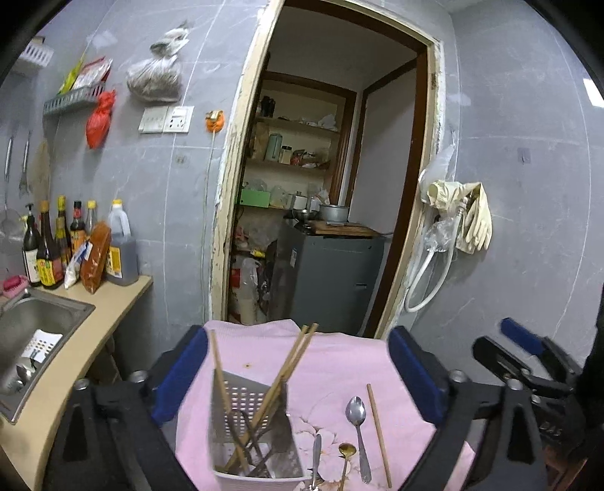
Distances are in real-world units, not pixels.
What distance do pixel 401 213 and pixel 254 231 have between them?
4.369 feet

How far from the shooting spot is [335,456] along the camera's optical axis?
0.836ft

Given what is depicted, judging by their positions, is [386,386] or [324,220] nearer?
[386,386]

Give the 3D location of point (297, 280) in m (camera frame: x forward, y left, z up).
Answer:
(1.161, 0.003, -0.087)

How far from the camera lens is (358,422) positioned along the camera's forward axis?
318 mm

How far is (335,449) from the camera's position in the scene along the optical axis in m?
0.267

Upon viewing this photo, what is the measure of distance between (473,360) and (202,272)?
970 millimetres

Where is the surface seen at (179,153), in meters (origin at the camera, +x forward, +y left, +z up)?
(0.561, 0.348, 0.321)

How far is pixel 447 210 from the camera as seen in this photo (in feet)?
2.174

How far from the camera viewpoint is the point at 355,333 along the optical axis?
1.390 meters

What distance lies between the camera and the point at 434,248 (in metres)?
0.704

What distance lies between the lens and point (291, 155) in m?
1.848

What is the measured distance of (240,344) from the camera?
0.449 meters

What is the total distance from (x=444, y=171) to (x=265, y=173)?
5.007 ft

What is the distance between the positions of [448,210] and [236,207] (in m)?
0.742

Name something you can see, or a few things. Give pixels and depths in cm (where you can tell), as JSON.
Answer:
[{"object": "doorway", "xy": [339, 189], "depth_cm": 189.1}, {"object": "silver spoon", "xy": [356, 411], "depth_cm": 33.0}, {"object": "pink cloth", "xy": [264, 351], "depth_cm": 44.7}, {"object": "steel sink", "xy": [37, 321]}, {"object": "white perforated utensil holder", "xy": [253, 434]}, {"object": "small gold spoon", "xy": [347, 451], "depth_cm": 26.2}]

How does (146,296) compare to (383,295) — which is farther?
(383,295)

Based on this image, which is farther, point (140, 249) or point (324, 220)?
point (324, 220)
